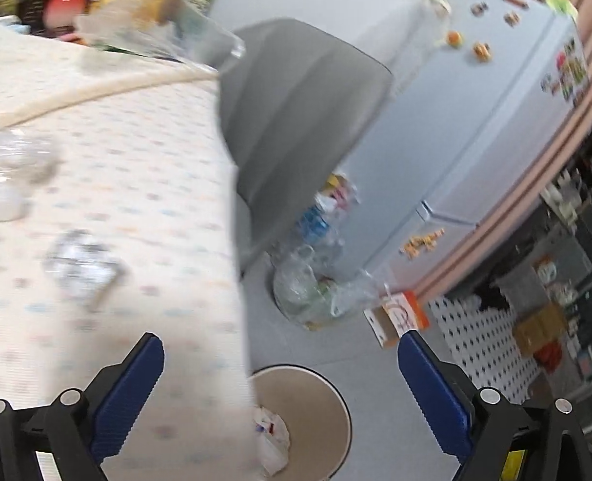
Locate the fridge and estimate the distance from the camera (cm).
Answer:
(474, 133), 75.5 cm

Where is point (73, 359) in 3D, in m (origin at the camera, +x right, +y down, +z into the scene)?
(-0.120, 0.064, 0.120)

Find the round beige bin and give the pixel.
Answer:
[330,380]

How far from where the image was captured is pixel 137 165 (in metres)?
0.24

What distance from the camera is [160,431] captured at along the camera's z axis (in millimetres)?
120

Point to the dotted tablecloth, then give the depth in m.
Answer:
(35, 338), 0.113 m

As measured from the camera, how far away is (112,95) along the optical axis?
30.1 centimetres

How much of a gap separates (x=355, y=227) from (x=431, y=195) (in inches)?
14.53

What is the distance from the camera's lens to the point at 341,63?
594 mm

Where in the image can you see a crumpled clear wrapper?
[84, 266]

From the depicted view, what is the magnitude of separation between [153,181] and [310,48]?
0.60 meters

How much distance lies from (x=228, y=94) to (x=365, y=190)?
668 millimetres

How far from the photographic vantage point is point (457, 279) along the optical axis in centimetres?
130.3

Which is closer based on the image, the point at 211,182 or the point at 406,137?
the point at 211,182

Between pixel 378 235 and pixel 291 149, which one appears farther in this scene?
pixel 378 235

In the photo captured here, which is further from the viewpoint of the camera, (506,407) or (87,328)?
(87,328)

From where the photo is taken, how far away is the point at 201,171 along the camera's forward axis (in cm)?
27.4

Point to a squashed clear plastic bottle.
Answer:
[11, 173]

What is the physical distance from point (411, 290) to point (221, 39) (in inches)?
53.46

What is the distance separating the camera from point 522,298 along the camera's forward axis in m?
2.18

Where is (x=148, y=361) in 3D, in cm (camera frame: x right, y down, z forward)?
(-5.2, 4.3, 9.1)

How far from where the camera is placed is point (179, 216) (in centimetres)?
22.4
